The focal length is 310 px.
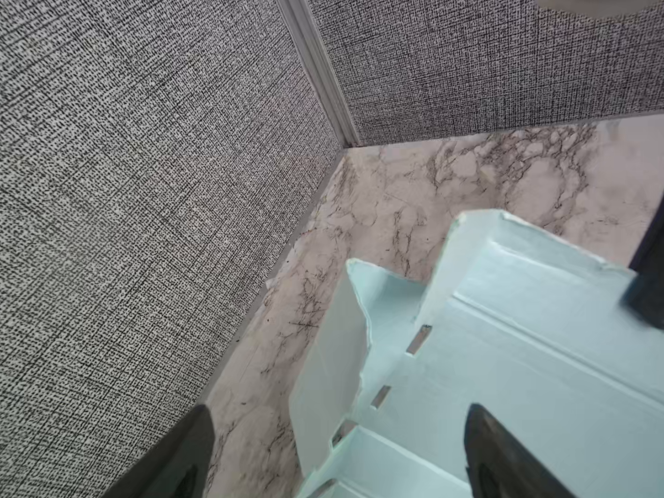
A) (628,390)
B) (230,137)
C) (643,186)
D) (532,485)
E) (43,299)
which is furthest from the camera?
(230,137)

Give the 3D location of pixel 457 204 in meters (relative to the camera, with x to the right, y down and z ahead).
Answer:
(0.186, -0.061, 0.452)

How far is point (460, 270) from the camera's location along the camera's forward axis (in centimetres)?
11.7

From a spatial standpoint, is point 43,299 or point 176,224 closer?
point 43,299

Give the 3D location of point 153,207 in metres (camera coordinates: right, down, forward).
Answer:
(-0.237, -0.051, 0.409)

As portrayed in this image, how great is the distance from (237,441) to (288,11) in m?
0.66

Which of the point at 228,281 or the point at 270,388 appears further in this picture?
the point at 228,281

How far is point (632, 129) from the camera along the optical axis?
40.4cm

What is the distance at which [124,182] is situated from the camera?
0.38 m

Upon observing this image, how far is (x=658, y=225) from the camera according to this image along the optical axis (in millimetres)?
108

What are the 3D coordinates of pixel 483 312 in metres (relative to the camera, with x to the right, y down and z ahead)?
(0.062, 0.024, 0.126)

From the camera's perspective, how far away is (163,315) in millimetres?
428

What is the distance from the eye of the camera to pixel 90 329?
1.189 feet

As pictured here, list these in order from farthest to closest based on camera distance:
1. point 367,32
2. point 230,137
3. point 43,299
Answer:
point 367,32
point 230,137
point 43,299

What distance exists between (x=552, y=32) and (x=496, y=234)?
1.673 feet

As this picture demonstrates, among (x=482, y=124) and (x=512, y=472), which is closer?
(x=512, y=472)

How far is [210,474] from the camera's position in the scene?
367 millimetres

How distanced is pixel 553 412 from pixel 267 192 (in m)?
0.51

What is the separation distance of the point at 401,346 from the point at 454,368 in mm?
25

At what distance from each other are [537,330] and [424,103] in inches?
22.49

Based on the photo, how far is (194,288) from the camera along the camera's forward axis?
1.515ft

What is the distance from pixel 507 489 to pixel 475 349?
6.7 cm

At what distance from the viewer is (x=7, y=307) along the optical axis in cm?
30.5
